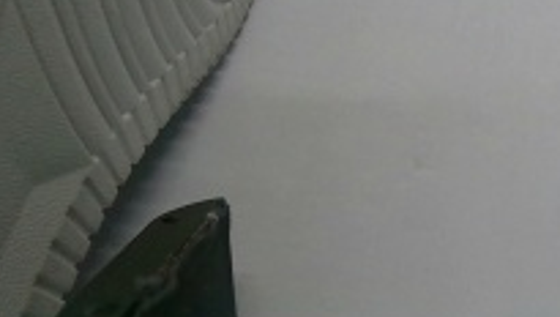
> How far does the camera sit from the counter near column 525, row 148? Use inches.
Its depth is about 4.7 inches.
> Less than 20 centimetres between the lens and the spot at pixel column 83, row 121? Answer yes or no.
Yes
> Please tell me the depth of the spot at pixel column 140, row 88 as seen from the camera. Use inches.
It's 4.4 inches away.
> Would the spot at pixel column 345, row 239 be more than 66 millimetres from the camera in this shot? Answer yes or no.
Yes
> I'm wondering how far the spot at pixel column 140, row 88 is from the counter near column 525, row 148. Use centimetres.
Roughly 7.7 centimetres in a straight line.
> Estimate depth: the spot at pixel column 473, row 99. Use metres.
Roughly 0.130 metres from the viewpoint.
